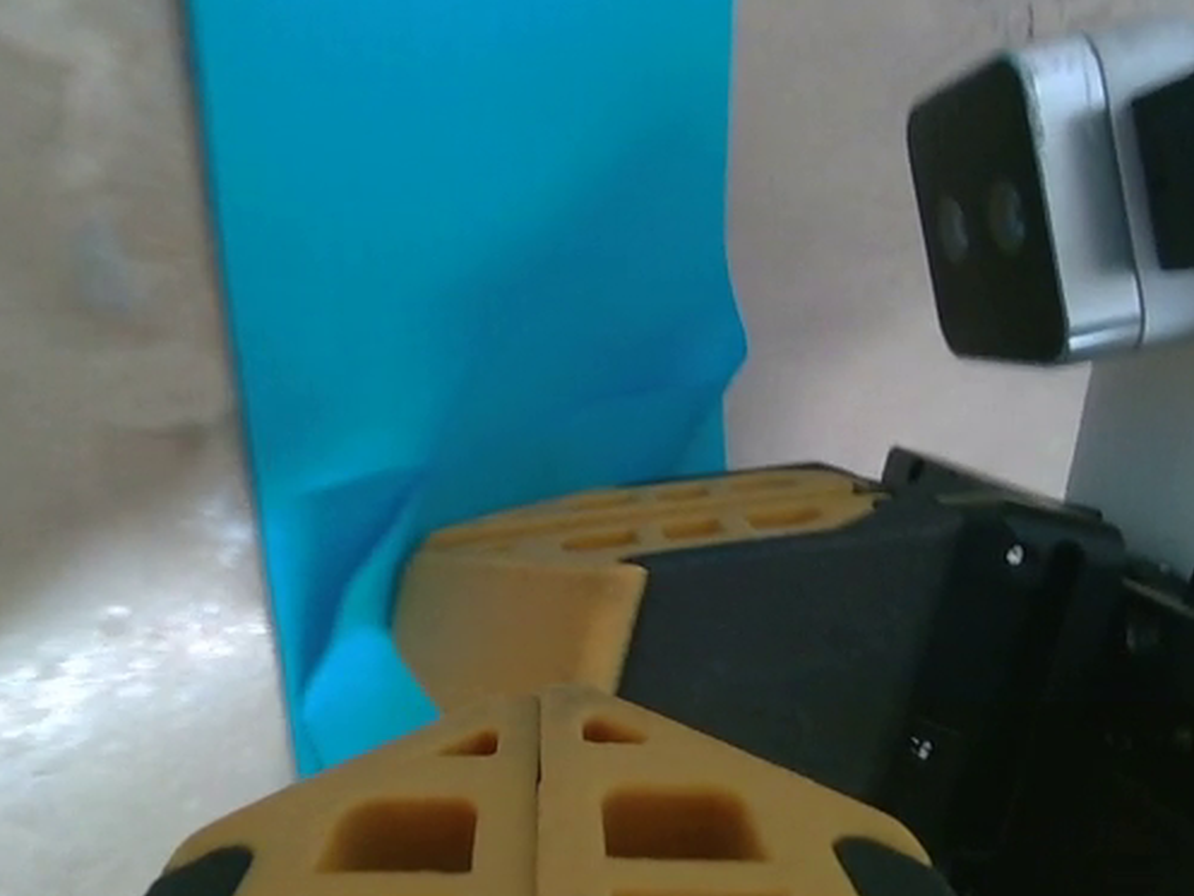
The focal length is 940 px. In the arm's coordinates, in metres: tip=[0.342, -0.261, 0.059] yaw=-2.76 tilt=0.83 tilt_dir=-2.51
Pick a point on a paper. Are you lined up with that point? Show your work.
Paper: at (464, 178)
Where the gripper would land, going straight down: (305, 593)
Error right in the image ≈ 0.028 m
Error up in the image ≈ 0.051 m
Image right, in the arm's axes = (cos(yaw), sin(yaw)) = (cos(-2.76), sin(-2.76)) = (-0.928, -0.372)
Image up, in the arm's axes = (-sin(yaw), cos(yaw)) = (0.372, -0.928)
Move = error right · image right + error up · image up = 0.028 · (-0.928, -0.372) + 0.051 · (0.372, -0.928) = (-0.007, -0.058) m
New position = tip + move = (0.342, -0.261) + (-0.007, -0.058) = (0.335, -0.319) m
Distance to move = √((-0.007)² + (-0.058)²) = 0.058 m
Lined up (within 0.02 m)? 0.058 ≥ 0.02, so no
